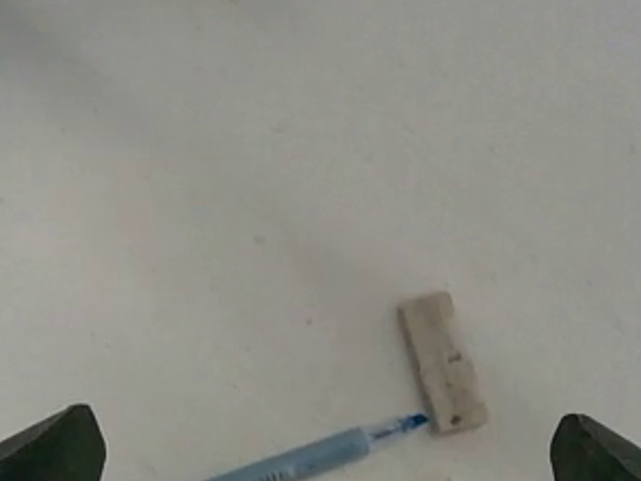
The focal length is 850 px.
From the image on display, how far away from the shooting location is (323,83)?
38.5cm

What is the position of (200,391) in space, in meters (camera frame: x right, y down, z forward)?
(-0.045, 0.057, 0.318)

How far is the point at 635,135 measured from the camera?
1.270 ft

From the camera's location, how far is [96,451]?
152 mm

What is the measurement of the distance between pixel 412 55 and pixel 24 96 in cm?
16.9

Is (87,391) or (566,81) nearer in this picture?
(87,391)

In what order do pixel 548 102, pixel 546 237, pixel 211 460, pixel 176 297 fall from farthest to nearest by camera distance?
pixel 548 102 → pixel 546 237 → pixel 176 297 → pixel 211 460

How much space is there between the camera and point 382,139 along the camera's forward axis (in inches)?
14.73

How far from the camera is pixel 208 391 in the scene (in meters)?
0.318

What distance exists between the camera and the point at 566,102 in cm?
39.1

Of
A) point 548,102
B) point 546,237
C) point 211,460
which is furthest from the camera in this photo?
point 548,102

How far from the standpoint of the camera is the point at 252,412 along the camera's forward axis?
0.316m

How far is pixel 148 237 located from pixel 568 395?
0.179m

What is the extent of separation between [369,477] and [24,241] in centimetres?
16.3

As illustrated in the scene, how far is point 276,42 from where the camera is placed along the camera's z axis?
0.393 meters

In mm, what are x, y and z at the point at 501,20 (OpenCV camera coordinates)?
(85, -103, 409)

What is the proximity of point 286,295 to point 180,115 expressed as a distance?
0.306 feet

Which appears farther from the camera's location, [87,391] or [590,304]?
[590,304]

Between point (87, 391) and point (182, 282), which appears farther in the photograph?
point (182, 282)

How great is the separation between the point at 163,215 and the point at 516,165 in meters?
0.153

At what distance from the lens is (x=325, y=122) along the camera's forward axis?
376 millimetres

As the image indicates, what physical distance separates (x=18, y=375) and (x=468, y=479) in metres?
0.173

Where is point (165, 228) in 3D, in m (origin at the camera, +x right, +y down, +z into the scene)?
(-0.062, -0.004, 0.347)
